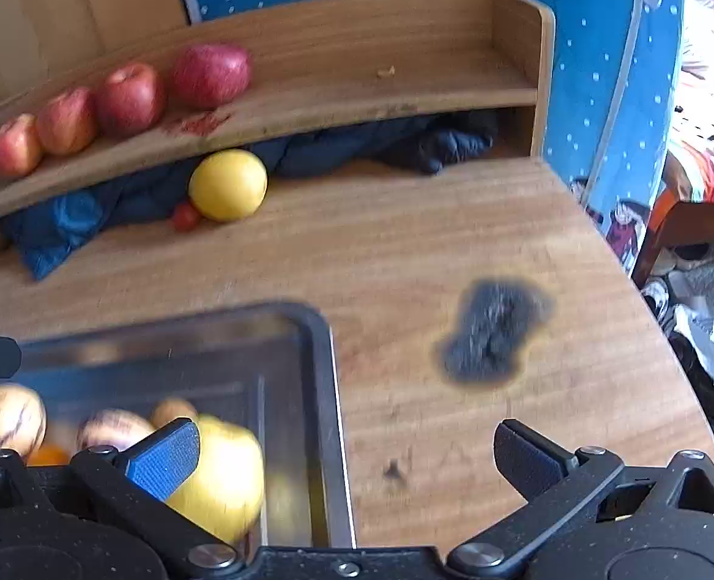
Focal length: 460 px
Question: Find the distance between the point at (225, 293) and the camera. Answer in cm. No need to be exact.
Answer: ~31cm

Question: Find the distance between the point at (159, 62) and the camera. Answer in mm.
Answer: ~362mm

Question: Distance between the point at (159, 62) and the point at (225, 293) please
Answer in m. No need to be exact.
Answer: ~0.24m

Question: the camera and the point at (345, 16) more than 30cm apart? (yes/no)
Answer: Yes

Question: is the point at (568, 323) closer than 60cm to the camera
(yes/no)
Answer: Yes

